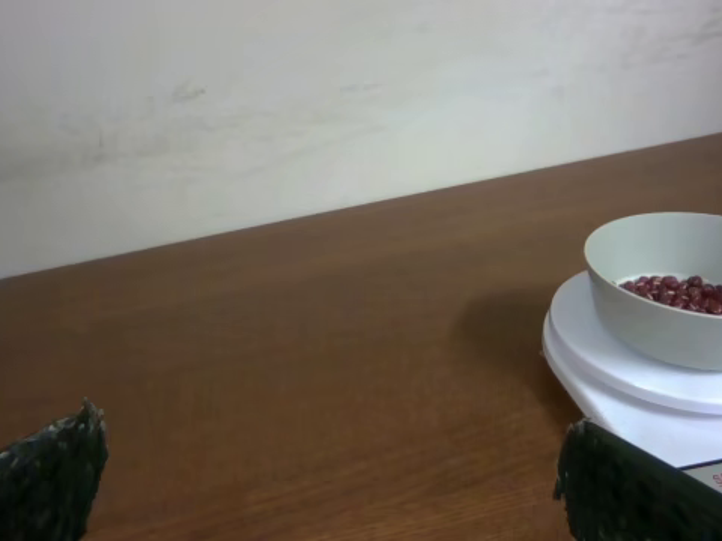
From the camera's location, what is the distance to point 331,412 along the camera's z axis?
1.092 feet

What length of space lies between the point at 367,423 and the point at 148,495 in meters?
0.142

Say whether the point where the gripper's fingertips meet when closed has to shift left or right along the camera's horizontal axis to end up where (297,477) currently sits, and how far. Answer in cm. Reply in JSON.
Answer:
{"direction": "left", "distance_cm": 3.4}

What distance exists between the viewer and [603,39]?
60.3 cm

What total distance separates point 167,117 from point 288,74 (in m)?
0.145

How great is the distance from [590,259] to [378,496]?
189mm

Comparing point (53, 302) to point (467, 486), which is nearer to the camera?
point (467, 486)

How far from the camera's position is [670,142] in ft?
2.257

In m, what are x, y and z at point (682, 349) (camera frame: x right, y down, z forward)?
(0.171, 0.042, 0.266)

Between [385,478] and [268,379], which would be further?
[268,379]

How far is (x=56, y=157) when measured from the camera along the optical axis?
535 mm

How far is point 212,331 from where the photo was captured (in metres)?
0.431

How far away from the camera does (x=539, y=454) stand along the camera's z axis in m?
0.286

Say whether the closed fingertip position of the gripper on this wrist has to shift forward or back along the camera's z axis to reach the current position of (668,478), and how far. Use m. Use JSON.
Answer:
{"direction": "back", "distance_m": 0.023}

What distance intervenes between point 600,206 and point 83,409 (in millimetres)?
543

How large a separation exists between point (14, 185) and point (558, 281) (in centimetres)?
59.0

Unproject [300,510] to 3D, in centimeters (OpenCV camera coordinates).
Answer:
(-3.4, 13.5, 27.2)

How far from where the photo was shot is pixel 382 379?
0.355m

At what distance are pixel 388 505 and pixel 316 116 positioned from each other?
442 mm

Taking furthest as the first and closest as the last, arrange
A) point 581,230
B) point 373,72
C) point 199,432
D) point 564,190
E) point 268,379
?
point 564,190, point 373,72, point 581,230, point 268,379, point 199,432

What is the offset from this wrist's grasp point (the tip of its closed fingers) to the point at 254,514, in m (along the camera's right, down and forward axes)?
(-0.055, 0.104, 0.177)

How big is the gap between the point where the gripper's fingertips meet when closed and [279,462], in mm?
228

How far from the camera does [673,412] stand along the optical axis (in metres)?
0.269

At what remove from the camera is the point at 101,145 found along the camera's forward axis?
53.9 centimetres

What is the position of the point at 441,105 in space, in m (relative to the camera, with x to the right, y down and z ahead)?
(0.097, -0.201, 0.600)

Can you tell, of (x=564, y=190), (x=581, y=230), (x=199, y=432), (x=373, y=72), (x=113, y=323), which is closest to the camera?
(x=199, y=432)

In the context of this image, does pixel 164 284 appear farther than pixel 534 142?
No
